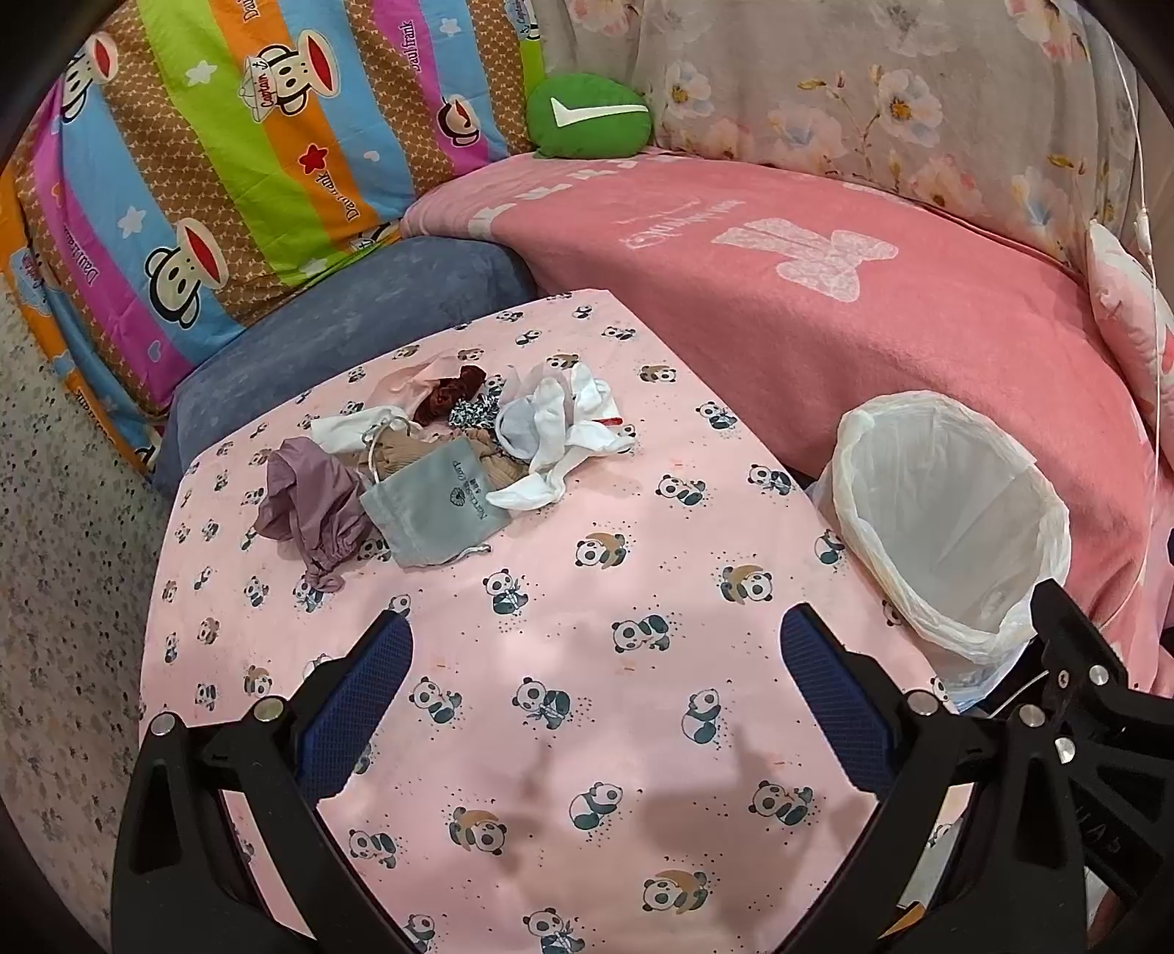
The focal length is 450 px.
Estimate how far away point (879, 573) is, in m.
0.245
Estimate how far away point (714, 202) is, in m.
0.642
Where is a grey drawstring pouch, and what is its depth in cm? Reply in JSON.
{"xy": [434, 505], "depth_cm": 30.0}
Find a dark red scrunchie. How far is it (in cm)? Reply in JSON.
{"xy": [451, 388], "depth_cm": 39.1}
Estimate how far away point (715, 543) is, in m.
0.295
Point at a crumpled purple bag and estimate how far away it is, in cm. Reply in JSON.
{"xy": [308, 500], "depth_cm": 26.6}
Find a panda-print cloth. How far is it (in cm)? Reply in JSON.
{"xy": [557, 734], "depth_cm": 22.7}
